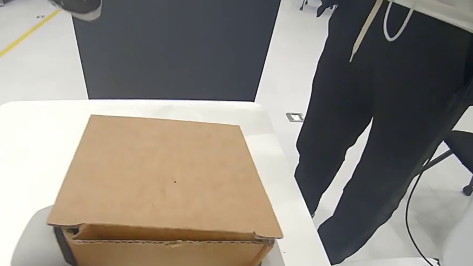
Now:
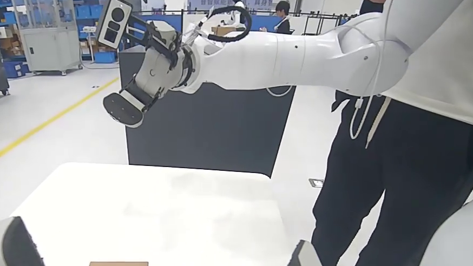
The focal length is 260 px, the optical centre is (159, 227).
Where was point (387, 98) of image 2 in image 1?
[397, 2]
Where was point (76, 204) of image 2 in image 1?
[23, 154]
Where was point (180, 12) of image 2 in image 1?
out of view
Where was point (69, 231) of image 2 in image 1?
[17, 190]
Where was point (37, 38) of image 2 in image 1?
out of view
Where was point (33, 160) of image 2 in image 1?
out of view
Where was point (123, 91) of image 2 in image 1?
out of view
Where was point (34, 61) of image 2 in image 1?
out of view
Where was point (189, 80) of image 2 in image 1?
out of view
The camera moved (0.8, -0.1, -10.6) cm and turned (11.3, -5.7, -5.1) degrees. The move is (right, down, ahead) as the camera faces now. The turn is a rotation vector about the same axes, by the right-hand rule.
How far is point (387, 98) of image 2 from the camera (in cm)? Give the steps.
Match in image 1: (397, 2)
Lens distortion: too large to triangulate
Depth by eye ≈ 57.8 cm
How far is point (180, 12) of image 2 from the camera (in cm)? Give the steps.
Match in image 1: out of view, so can't triangulate
Depth by eye ≈ 591.9 cm
